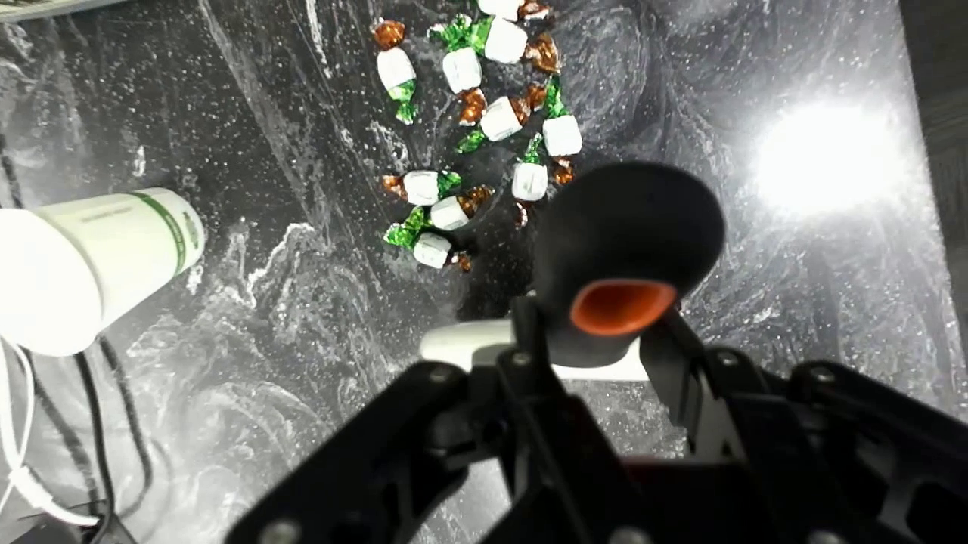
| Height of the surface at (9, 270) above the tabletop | 115 mm |
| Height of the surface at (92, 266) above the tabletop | 104 mm |
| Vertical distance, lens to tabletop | 342 mm |
